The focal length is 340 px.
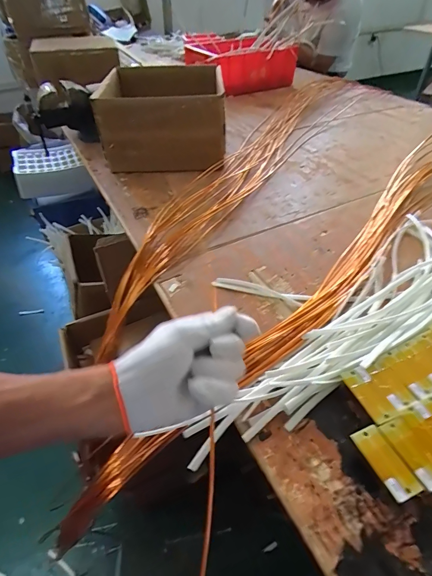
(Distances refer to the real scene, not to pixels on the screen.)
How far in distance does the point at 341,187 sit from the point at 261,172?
20.5 cm

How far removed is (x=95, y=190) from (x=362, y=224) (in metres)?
1.244

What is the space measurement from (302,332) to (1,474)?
1.098m

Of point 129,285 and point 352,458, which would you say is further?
point 129,285

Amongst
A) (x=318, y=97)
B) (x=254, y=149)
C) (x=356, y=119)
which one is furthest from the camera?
(x=318, y=97)

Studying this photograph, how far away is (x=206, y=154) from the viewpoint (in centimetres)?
87.0

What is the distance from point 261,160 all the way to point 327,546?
2.819ft

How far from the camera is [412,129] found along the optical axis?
1191 mm

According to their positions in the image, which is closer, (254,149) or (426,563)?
(426,563)

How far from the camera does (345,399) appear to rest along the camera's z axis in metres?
0.433

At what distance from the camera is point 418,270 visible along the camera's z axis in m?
0.582

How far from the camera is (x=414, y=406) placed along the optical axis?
1.293ft

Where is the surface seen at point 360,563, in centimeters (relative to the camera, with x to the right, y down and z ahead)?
(13.5, 25.9, 32.2)

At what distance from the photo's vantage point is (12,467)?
1.070 meters

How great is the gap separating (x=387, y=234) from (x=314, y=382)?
40.7 centimetres

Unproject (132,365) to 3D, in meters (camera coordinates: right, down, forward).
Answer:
(-0.071, 0.066, 0.290)

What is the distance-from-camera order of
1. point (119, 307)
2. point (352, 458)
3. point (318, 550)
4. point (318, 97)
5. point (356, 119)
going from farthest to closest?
point (318, 97) → point (356, 119) → point (119, 307) → point (352, 458) → point (318, 550)

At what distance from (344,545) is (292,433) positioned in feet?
0.370

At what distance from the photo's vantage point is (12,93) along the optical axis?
6.924ft

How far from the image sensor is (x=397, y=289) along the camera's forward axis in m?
0.556

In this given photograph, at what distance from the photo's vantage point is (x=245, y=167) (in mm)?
909

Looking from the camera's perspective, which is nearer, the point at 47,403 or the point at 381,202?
the point at 47,403

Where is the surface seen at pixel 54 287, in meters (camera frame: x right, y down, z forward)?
(-0.806, -0.003, 1.709)
